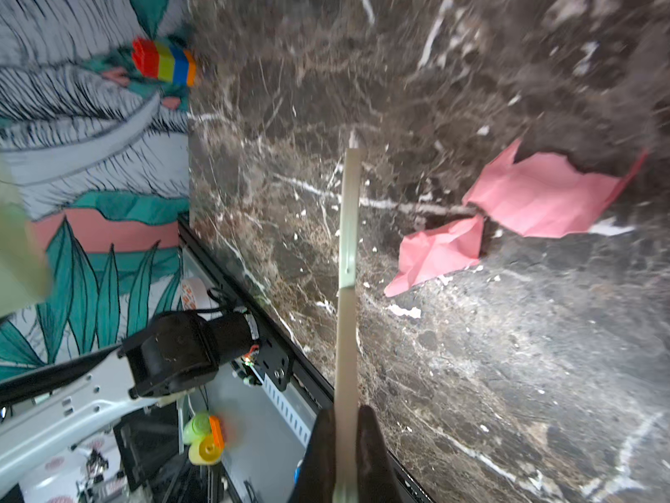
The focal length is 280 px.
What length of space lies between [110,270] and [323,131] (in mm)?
544

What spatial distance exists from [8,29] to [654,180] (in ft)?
2.121

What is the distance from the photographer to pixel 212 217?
48.3cm

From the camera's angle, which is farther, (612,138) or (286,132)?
(286,132)

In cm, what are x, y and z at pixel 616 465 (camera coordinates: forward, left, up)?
(14.9, -15.7, -11.2)

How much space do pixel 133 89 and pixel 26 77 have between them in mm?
120

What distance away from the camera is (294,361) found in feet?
1.219

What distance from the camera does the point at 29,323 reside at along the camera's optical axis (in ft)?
1.686

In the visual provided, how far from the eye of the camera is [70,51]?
1.365ft

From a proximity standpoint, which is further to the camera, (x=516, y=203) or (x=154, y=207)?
(x=154, y=207)

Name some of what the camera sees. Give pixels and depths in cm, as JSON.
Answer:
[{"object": "single brush", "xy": [348, 260], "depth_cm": 12.3}, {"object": "table", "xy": [509, 392], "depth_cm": 18.4}]

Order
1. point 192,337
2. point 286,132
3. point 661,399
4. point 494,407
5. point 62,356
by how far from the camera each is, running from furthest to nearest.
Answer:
point 62,356 → point 192,337 → point 286,132 → point 494,407 → point 661,399

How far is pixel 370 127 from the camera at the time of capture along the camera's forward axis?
232mm

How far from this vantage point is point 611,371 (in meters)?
0.145

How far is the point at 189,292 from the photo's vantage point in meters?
0.560

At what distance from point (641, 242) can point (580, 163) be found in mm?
45

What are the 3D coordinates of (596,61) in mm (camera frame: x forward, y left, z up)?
(135, -125, 85)

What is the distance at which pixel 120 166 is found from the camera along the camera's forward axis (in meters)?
0.509
